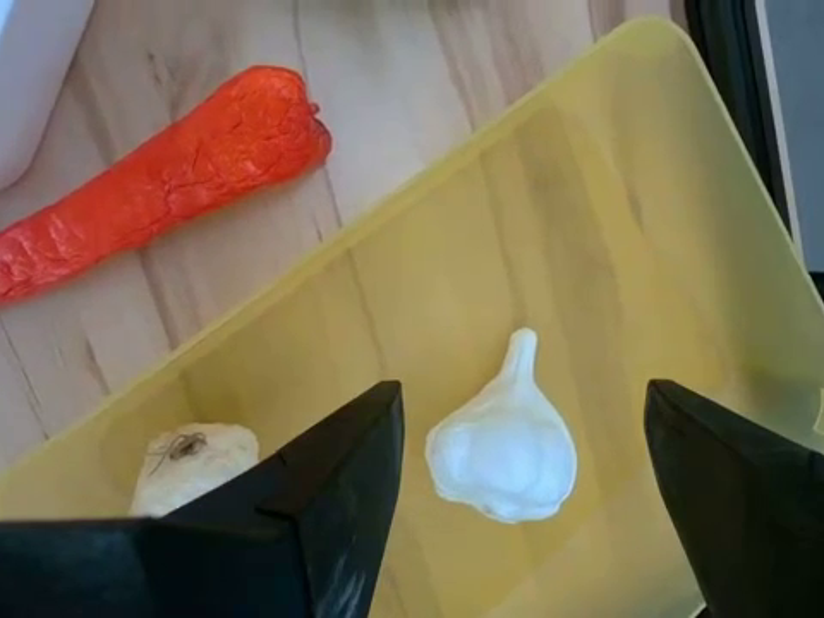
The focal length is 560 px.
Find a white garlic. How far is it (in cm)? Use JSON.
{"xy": [503, 450], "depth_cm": 19.1}
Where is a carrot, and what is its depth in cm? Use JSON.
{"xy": [122, 189], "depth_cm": 17.0}
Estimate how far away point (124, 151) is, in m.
0.193
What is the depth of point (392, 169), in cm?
22.1
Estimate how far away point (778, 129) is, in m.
0.270
